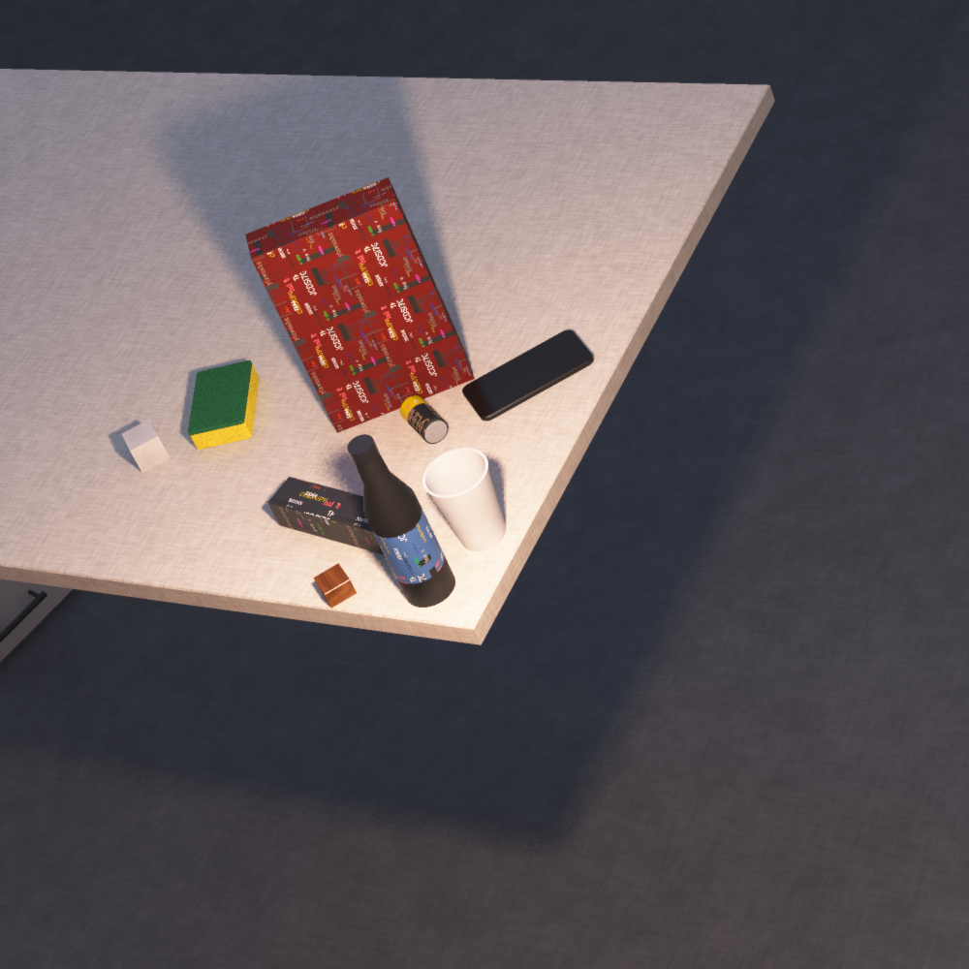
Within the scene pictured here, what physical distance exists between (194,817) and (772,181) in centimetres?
152.2

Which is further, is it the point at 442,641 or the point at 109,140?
the point at 442,641

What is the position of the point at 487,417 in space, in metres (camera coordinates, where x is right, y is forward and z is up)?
(0.004, 3.368, 0.080)

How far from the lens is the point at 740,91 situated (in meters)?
3.67

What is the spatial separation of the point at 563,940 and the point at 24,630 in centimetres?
123.1

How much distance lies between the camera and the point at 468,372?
3.43m

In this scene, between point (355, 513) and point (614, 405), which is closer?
point (355, 513)

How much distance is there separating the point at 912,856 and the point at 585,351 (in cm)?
90.2

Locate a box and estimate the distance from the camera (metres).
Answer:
(359, 304), 3.332 metres

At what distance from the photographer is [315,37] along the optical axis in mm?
5715

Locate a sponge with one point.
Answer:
[224, 405]

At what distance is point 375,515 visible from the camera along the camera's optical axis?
3.09m

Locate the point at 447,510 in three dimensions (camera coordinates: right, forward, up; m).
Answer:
(-0.041, 3.169, -0.029)

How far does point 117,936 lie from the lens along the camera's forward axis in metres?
4.17

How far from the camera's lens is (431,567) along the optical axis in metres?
3.15

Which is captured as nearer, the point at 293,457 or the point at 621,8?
the point at 293,457

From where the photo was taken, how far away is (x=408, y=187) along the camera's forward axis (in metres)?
3.76

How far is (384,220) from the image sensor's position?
3.26m

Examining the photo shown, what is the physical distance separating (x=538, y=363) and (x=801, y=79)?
186.1 cm
